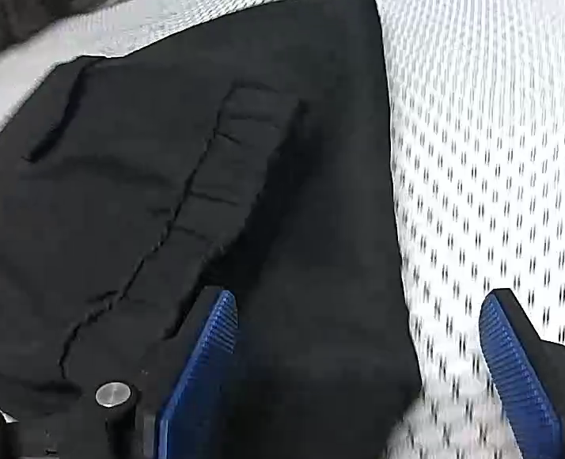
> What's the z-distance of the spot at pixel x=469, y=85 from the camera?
24.2 centimetres
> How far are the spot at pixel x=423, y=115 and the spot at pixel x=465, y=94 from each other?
2.7 centimetres
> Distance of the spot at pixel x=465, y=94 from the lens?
23.8 centimetres
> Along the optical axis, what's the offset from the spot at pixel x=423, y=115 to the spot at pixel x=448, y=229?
-4.9 centimetres
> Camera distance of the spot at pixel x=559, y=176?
18.4 centimetres
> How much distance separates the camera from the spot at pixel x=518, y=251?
17.2 centimetres
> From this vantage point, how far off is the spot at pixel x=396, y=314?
16.2 centimetres
